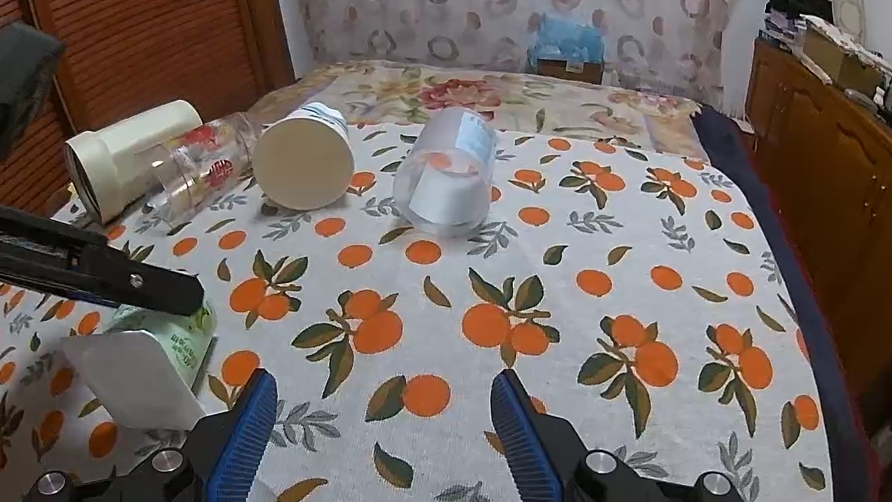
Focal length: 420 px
Operator: Would the paper cup at (304, 161) mostly fit inside a crop of the image's left half?
A. yes B. no
Robot: A.
Operator: If a line-scan sensor read this frame column by column starting from the left edge, which would it capture first, the paper cup at (304, 161) or the frosted plastic cup at (445, 180)?
A. the frosted plastic cup B. the paper cup
Robot: B.
